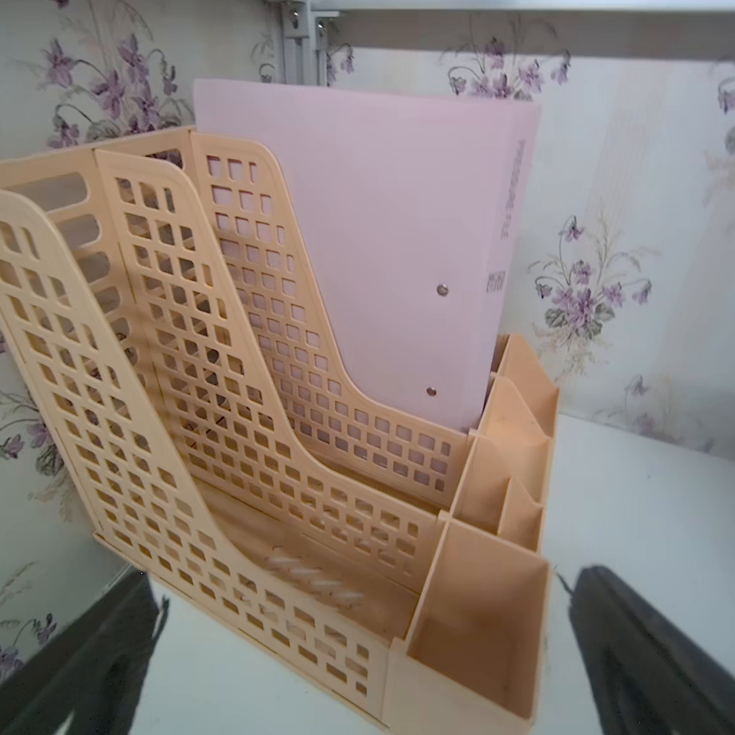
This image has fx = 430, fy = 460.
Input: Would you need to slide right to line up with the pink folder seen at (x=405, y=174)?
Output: Yes.
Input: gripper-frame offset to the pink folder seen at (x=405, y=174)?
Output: 0.9 inches to the right, 2.1 inches up, 8.5 inches forward.
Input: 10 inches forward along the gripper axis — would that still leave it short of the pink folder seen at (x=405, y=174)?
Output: No.
